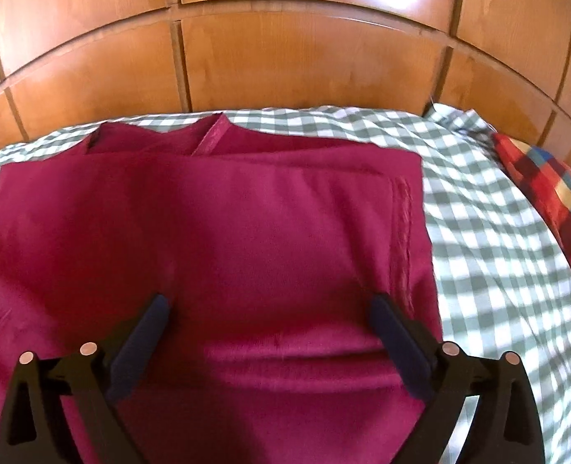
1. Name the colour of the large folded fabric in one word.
Maroon
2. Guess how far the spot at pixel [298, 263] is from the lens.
5.0 inches
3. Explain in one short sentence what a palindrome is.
A palindrome is a word or phrase that reads the same forwards and backwards.
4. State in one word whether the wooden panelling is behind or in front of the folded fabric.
Behind
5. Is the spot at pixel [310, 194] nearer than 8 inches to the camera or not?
Yes
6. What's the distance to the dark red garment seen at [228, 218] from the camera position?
5.3 inches
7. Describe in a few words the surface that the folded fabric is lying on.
A checkered cloth surface
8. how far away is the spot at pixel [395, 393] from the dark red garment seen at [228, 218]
4.8 inches
